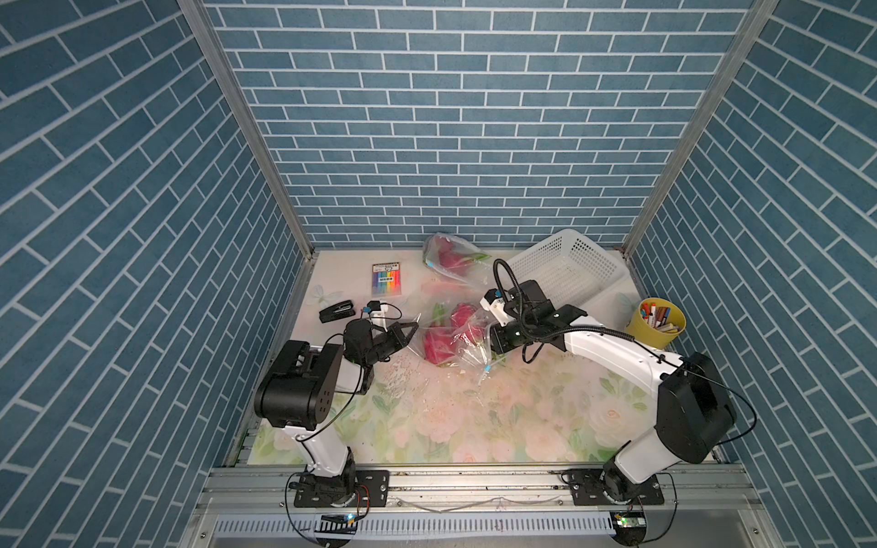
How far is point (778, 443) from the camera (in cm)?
69.8
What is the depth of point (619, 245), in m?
1.278
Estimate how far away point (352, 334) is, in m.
0.751
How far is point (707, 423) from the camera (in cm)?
46.2
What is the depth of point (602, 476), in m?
0.758
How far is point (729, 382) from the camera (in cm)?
81.9
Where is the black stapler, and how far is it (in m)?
(343, 309), 1.041 m
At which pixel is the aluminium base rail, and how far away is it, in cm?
(436, 508), 73.3 cm
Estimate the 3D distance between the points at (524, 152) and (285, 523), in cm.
108.2
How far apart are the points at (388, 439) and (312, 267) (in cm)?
67.2
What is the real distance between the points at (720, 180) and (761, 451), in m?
0.635
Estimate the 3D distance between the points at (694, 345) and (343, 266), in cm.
112.0
